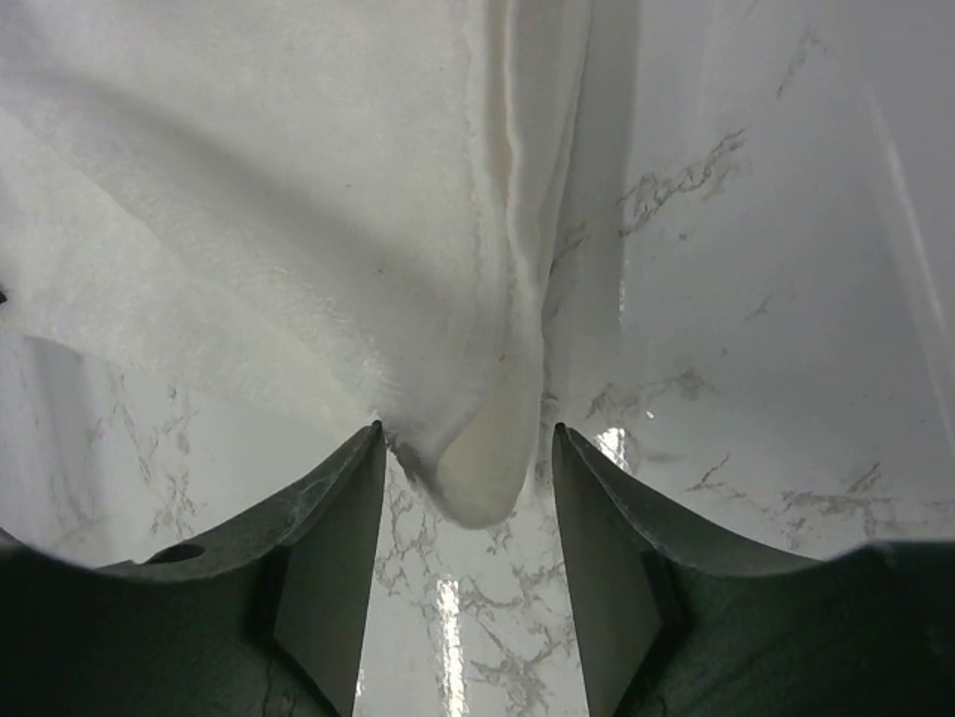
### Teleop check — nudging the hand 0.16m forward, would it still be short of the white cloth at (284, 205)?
No.

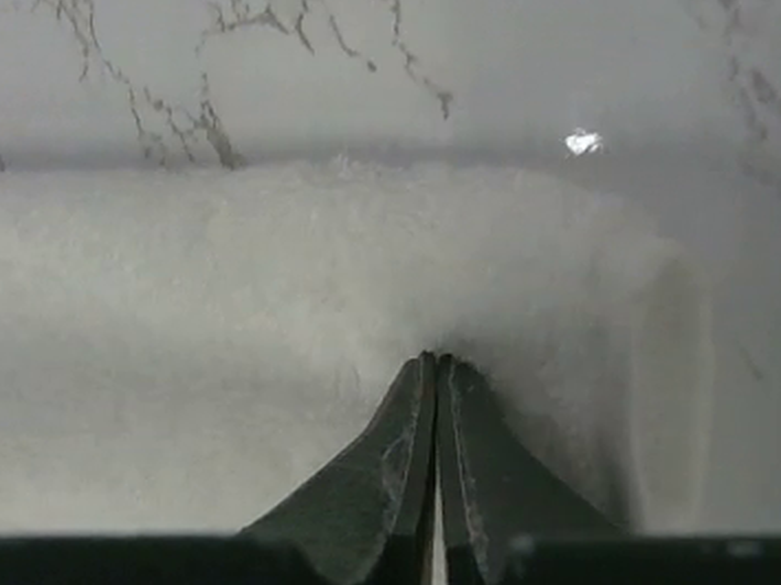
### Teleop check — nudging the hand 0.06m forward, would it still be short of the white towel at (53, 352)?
No.

